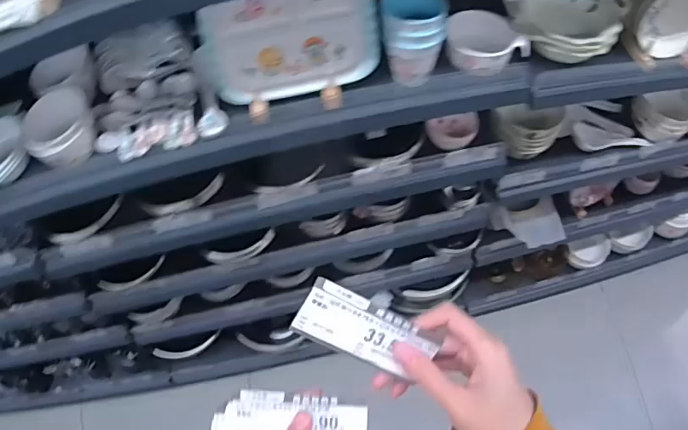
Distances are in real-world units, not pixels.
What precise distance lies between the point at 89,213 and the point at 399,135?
582 millimetres

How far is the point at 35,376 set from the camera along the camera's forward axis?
4.466 ft

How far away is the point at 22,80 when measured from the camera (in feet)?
2.419

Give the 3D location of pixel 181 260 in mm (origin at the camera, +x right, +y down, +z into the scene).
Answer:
(-328, 89, 1024)

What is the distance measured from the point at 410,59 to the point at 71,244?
0.662m

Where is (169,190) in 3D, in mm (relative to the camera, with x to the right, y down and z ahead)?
(-306, -47, 887)

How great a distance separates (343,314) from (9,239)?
2.611 feet

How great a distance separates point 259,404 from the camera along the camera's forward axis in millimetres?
355

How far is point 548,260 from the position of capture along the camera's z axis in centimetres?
152.1

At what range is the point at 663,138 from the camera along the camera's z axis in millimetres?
1051

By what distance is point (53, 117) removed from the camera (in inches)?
26.47

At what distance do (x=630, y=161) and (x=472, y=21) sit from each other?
574mm

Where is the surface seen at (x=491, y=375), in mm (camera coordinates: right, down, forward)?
(97, 104, 320)

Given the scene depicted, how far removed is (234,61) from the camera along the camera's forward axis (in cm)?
71.9

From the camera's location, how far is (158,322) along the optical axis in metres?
1.246

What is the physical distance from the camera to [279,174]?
91.8 cm
